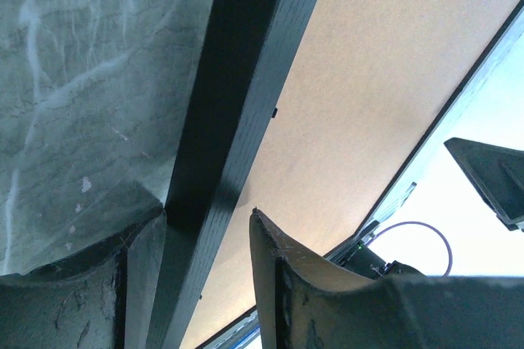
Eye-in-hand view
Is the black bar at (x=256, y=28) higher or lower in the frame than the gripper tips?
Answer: higher
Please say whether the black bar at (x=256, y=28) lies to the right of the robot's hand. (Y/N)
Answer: Y
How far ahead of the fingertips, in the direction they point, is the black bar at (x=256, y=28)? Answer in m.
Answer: ~0.018 meters
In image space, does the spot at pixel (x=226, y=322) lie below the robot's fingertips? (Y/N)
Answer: Y
